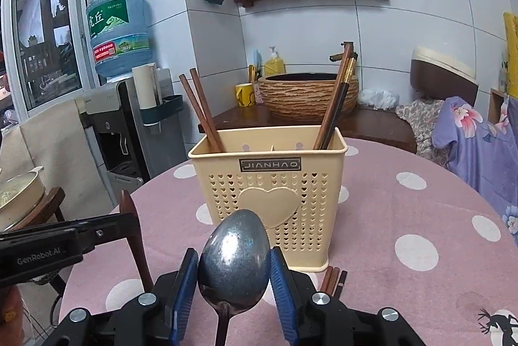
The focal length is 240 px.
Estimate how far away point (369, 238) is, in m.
0.29
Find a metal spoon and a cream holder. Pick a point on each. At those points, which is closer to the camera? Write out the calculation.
Metal spoon: at (233, 257), depth: about 11.4 cm
Cream holder: at (268, 207), depth: about 22.5 cm
Comparison: 11.4 < 22.5
Answer: metal spoon
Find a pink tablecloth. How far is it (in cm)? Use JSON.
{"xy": [407, 216], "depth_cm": 30.4}
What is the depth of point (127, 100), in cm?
78.3
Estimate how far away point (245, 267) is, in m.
0.11
